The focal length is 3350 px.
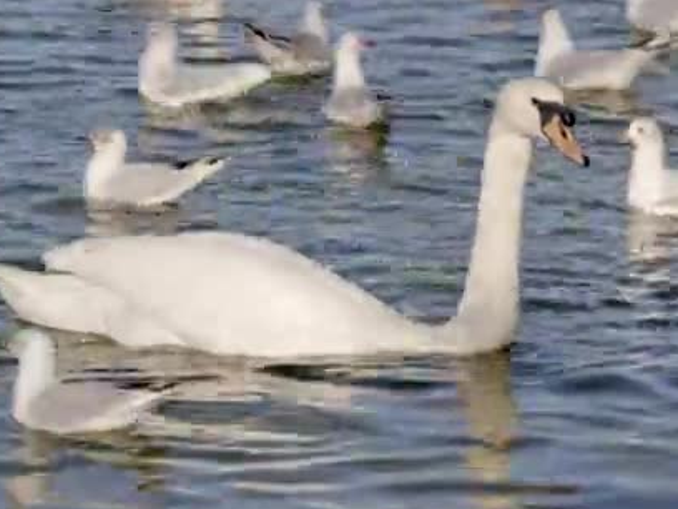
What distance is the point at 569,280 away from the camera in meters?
14.0

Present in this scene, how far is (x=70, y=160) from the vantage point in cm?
1674

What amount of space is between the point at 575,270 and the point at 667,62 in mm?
5695

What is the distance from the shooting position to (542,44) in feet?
61.6

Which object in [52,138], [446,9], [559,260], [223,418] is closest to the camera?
[223,418]

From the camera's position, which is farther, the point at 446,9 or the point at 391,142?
the point at 446,9

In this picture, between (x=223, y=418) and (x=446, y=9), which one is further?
(x=446, y=9)

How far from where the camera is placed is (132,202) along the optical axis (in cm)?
1604

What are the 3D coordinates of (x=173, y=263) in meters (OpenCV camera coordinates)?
(-0.63, 0.03, 12.80)

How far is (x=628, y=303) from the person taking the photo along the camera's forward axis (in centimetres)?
1358

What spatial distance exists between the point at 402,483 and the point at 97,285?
2.51 meters

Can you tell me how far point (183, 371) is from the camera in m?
12.5

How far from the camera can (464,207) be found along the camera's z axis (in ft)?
50.9

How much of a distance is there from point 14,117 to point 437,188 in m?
2.62

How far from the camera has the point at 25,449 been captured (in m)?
11.3

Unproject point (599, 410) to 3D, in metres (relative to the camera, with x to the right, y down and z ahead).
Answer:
(0.92, 0.55, 11.79)

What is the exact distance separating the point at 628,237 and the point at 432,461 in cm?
428

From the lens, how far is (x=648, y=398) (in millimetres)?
11965

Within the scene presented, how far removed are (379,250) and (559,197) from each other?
5.28 ft

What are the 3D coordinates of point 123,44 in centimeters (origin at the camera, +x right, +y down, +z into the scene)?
(-126, -124, 1967)

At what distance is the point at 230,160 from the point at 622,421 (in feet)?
17.4

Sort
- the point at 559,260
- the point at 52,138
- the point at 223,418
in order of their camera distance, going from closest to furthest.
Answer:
the point at 223,418
the point at 559,260
the point at 52,138

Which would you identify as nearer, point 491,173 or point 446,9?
point 491,173
